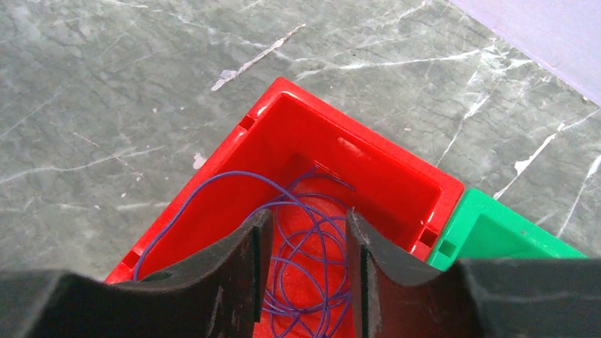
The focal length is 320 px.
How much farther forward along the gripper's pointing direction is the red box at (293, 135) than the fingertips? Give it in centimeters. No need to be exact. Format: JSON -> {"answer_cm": 8}
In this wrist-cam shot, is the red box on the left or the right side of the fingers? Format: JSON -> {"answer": "left"}
